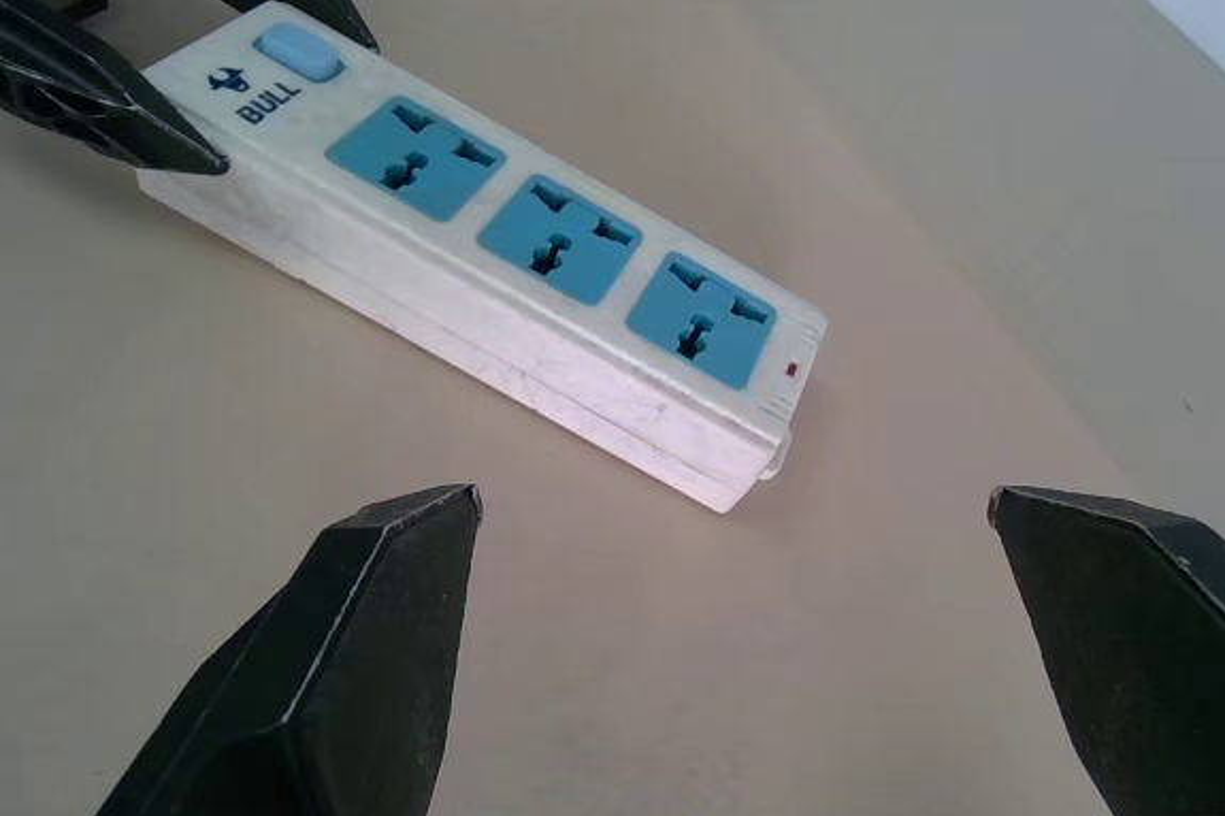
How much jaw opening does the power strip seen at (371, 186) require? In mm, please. Around 64 mm across.
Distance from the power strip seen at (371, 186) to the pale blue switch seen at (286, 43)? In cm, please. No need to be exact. Close to 5 cm.
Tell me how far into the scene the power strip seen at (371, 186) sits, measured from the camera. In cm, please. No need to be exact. Roughly 21 cm from the viewpoint.
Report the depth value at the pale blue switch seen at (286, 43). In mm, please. Somewhere near 218 mm.
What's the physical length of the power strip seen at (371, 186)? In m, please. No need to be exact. 0.18 m end to end.
